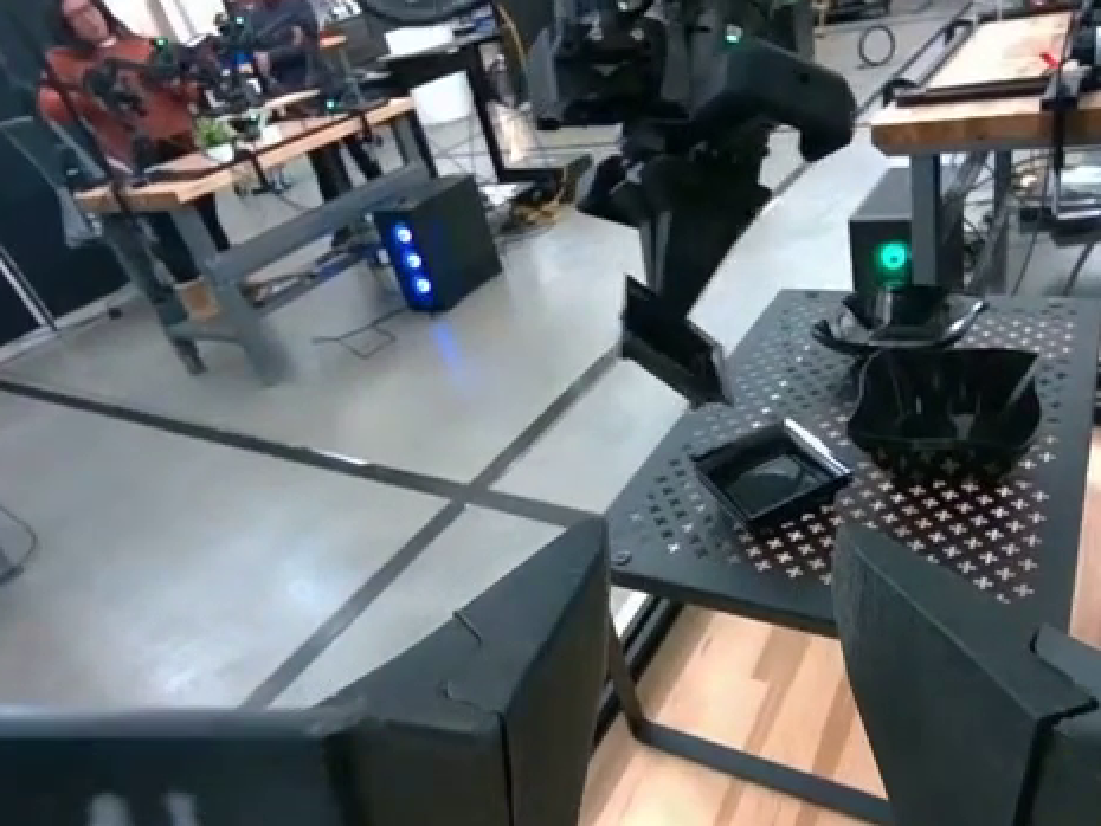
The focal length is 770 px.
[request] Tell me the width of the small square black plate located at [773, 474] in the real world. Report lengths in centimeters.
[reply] 6.1 centimeters
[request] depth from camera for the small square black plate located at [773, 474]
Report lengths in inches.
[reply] 15.4 inches
